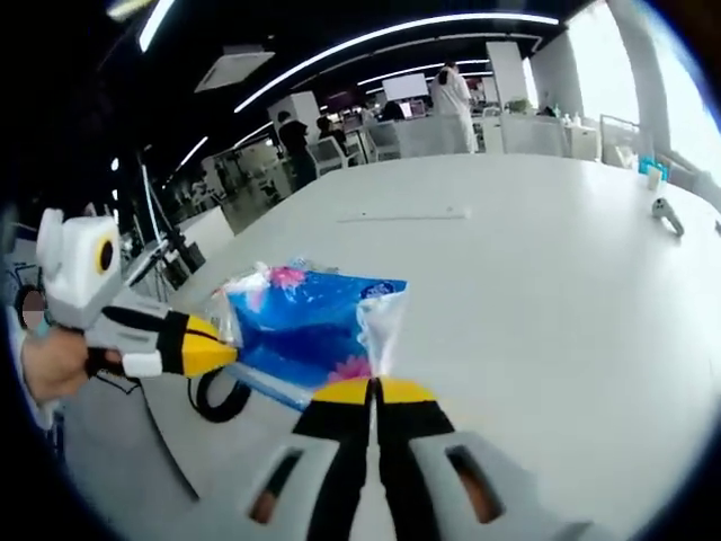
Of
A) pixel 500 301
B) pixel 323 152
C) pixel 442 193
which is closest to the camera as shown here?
pixel 500 301

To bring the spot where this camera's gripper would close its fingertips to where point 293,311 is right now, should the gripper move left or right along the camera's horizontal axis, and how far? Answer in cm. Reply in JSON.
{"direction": "left", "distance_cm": 6.9}

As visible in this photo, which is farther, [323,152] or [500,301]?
[323,152]

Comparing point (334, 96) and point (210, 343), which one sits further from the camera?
point (334, 96)

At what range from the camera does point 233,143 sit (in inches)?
165.51

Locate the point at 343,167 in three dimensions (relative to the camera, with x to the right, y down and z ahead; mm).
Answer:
(-331, -1289, 2653)

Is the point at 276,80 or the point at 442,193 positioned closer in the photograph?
the point at 442,193

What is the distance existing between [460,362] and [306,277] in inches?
6.37

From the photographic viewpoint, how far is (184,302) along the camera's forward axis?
472 mm

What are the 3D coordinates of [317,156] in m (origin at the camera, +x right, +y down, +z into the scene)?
(-0.680, -1.502, 2.705)

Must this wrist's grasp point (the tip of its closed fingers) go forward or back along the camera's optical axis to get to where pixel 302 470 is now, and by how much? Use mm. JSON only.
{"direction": "back", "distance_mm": 82}

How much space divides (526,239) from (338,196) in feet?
1.86

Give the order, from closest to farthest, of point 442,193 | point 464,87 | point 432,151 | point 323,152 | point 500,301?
point 500,301
point 442,193
point 432,151
point 464,87
point 323,152

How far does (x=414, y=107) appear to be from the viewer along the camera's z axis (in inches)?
102.20

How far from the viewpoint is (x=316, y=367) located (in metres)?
0.14

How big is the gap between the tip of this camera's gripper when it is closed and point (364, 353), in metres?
0.02

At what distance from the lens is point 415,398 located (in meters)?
0.09

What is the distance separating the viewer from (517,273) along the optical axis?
0.882ft

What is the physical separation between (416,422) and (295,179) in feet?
12.79

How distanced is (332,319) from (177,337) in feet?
0.39

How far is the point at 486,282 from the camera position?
275mm

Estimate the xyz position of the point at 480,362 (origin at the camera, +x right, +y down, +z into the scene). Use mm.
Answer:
(105, 84, 197)

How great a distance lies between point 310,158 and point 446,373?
3.41 metres

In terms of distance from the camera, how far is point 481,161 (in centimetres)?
69.9

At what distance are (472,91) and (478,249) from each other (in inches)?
211.12

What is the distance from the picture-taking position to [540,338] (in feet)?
0.62

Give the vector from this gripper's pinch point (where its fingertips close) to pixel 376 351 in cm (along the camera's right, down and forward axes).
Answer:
(-0.8, -1.1, 0.4)
